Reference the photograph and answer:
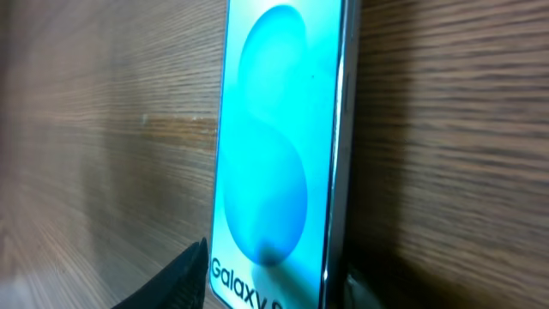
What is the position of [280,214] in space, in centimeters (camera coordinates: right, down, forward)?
(0.3, 2.0, 9.4)

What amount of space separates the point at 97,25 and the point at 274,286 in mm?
281

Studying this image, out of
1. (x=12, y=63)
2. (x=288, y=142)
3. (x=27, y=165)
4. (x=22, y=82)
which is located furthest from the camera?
(x=12, y=63)

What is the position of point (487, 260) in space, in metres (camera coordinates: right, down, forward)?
(0.055, 0.027, 0.071)

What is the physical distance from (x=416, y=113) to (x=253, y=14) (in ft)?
0.233

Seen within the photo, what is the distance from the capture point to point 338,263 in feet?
0.281

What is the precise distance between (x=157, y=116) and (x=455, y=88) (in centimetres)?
16.1

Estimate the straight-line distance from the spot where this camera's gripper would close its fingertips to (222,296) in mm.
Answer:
41

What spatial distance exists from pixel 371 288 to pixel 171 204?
13.0 cm

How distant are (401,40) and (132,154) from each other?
18.3cm

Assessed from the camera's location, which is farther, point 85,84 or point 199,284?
point 85,84

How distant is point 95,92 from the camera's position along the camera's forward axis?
25.0cm

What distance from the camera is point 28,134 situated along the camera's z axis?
0.422 m

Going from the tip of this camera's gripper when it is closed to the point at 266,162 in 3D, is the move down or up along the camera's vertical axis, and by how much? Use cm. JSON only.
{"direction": "up", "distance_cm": 3.2}

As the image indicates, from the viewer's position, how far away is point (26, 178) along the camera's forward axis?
0.423 metres

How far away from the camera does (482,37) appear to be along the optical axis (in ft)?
0.240

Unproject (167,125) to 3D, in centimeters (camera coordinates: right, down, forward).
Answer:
(-6.3, -1.7, 16.9)

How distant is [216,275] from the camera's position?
0.398 feet

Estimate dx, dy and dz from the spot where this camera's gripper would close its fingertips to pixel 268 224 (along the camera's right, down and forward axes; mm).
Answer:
(-1, -10, 4)

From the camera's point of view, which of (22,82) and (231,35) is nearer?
(231,35)

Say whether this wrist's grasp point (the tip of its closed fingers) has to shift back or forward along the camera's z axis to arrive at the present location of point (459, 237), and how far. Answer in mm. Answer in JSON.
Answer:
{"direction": "back", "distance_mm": 20}

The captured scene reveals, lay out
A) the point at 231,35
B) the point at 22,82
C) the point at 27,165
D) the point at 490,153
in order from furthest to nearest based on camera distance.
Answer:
the point at 22,82 → the point at 27,165 → the point at 231,35 → the point at 490,153

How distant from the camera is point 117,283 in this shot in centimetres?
20.8

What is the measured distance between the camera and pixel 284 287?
9.2 cm

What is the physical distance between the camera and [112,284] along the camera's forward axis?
0.695ft

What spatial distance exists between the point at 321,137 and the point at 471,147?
40 mm

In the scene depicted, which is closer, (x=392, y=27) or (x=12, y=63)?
(x=392, y=27)
